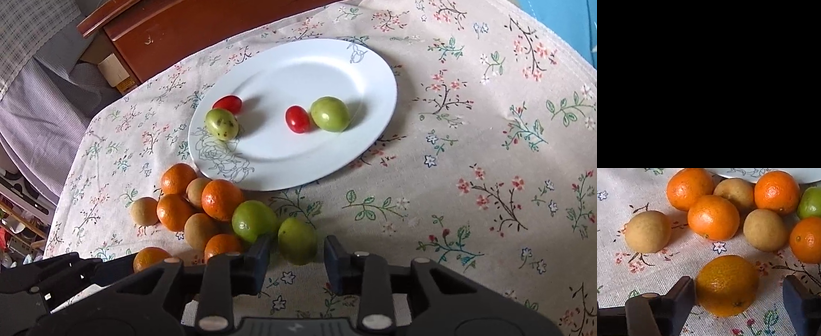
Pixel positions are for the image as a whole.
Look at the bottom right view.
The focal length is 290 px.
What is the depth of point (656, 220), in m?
0.176
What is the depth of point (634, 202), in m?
0.208
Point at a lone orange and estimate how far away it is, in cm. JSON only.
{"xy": [726, 284], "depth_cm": 13.3}
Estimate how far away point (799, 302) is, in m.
0.107
